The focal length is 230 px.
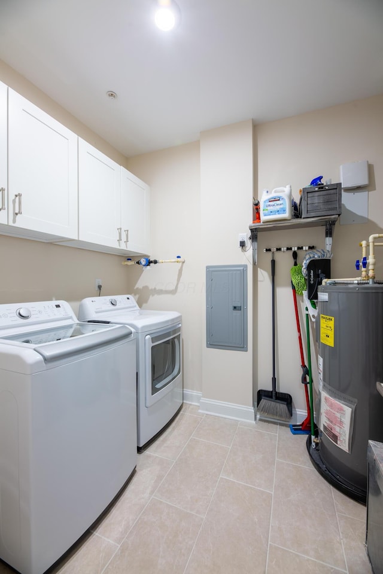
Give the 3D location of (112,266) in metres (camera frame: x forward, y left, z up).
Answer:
(2.55, 0.89, 0.22)

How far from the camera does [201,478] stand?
4.86 ft

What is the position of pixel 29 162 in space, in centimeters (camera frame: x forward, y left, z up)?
(140, 100, 77)

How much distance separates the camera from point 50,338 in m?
1.28

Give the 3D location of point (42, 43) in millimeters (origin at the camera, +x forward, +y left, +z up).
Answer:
(1432, 939, 1534)

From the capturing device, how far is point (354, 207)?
6.28ft

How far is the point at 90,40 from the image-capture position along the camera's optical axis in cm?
142

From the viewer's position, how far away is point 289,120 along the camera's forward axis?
2.12 metres

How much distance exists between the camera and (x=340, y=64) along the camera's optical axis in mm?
1594

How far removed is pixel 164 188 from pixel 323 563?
2.99 metres

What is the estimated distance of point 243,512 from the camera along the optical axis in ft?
4.12

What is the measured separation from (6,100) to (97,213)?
81cm

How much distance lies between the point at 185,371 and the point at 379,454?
5.89ft

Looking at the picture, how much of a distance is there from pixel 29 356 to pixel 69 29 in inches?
73.4

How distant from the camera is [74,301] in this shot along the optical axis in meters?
2.05

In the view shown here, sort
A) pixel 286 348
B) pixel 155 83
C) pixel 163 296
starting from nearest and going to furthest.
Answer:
pixel 155 83 → pixel 286 348 → pixel 163 296

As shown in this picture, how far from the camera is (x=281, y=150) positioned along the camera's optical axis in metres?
2.15

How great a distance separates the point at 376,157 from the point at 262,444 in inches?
98.7

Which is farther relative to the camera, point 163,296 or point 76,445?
point 163,296

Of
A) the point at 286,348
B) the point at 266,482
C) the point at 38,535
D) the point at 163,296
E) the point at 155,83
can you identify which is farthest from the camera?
the point at 163,296

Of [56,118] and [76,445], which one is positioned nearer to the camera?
[76,445]

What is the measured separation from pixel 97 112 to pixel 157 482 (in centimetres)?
292

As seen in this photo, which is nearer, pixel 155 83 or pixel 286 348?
pixel 155 83
